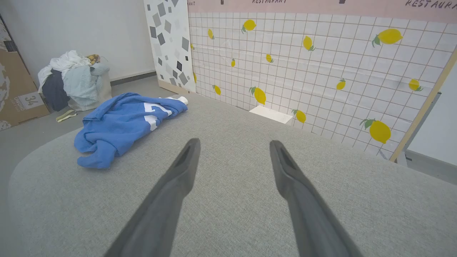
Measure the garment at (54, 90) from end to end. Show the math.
Real size ≈ 22.1 cm
Opposite edges: (49, 75), (60, 109)
Size in pixels = √((60 − 49)² + (109 − 75)²) = 36 px
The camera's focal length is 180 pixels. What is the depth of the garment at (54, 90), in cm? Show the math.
Distance = focal length × real size / size in pixels = 180 × 22.1 / 36 = 110.5 cm
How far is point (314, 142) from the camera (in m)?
0.341
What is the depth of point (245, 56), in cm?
89.6
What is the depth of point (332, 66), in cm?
66.7
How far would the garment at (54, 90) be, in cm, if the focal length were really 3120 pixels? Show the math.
Distance = focal length × real size / size in pixels = 3120 × 22.1 / 36 = 1915.3 cm
